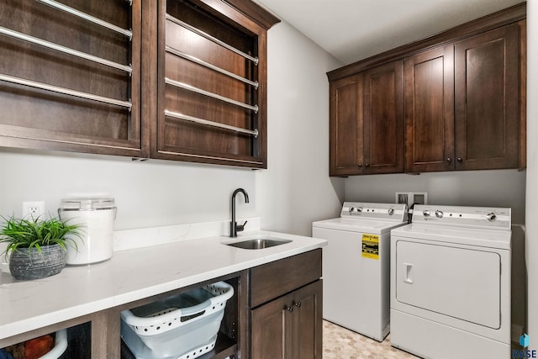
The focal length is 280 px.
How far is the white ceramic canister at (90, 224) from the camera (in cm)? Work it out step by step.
Edge pixels: (87, 197), (87, 264)
Real span ≈ 28.3 cm
Apparent span = 264 - 197 = 67 px
Depth = focal length · real span / apparent span = 280 · 28.3 / 67 = 118.3 cm
